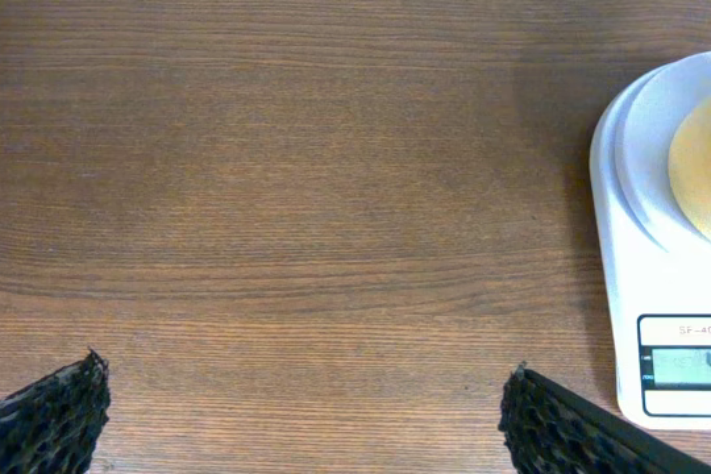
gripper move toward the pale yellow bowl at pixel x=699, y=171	20.0 centimetres to the right / 0.7 centimetres up / 14.1 centimetres forward
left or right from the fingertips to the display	right
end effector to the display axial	10.9 centimetres
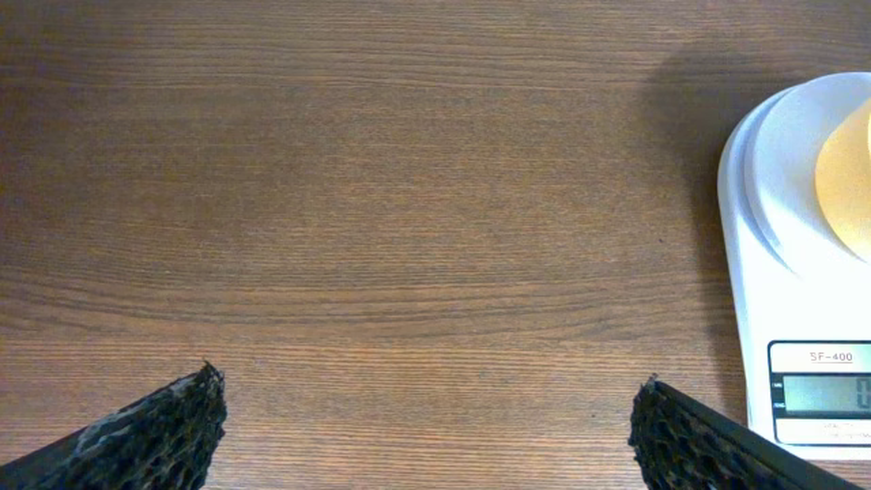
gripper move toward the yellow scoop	20.3 centimetres to the right / 1.7 centimetres up / 14.4 centimetres forward
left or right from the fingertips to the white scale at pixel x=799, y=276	right
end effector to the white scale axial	14.3 centimetres
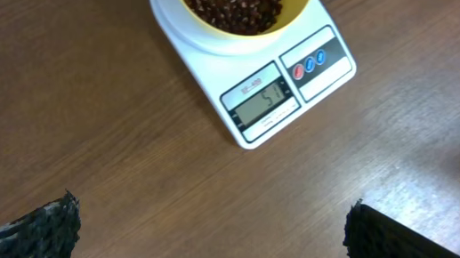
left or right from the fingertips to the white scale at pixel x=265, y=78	right
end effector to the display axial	19.5 centimetres
